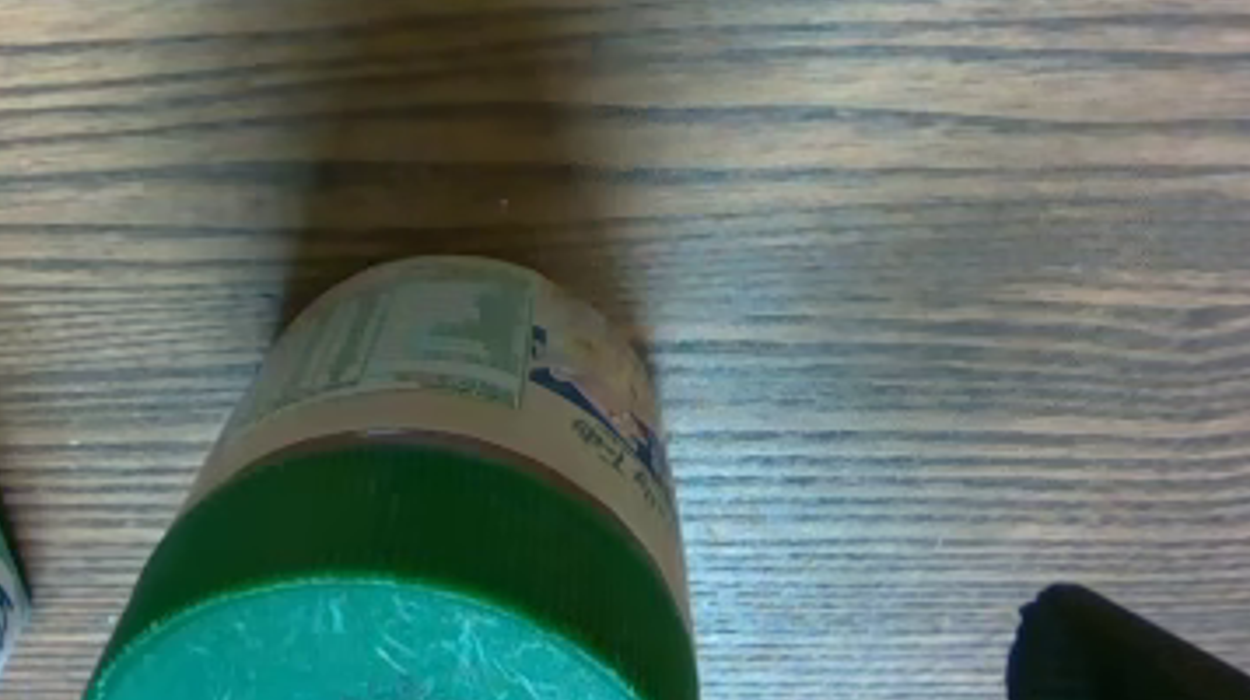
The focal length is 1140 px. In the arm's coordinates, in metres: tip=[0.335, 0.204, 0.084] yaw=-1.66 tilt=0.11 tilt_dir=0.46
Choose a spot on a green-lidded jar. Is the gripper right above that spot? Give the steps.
Green-lidded jar: at (397, 677)
Where the gripper would land: (473, 581)
Gap right in the image ≈ -0.006 m
Gap up in the image ≈ -0.007 m
Image right, in the arm's axes = (cos(yaw), sin(yaw)) = (cos(-1.66), sin(-1.66)) = (-0.089, -0.996)
Image up, in the arm's axes = (-sin(yaw), cos(yaw)) = (0.996, -0.089)
Move = gap right · image right + gap up · image up = -0.006 · (-0.089, -0.996) + (-0.007) · (0.996, -0.089) = (-0.006, 0.007) m
Goal = tip + move = (0.335, 0.204) + (-0.006, 0.007) = (0.329, 0.211) m
Distance to move = √((-0.006)² + 0.007²) = 0.009 m
Lined up (within 0.02 m)? 0.009 < 0.02, so yes
